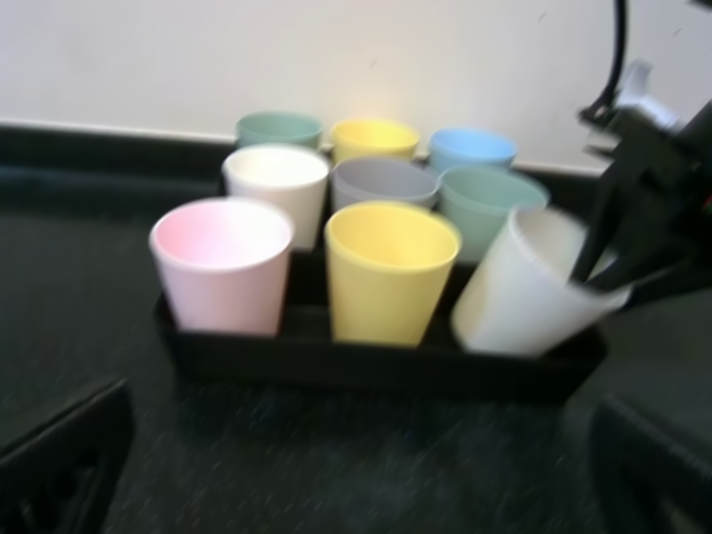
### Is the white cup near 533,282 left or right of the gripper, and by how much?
Right by 3.7 in.

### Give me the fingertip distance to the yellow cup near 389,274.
6.3 in.

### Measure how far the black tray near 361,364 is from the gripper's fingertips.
7.2 in.

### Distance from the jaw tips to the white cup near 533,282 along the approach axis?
6.2 in.

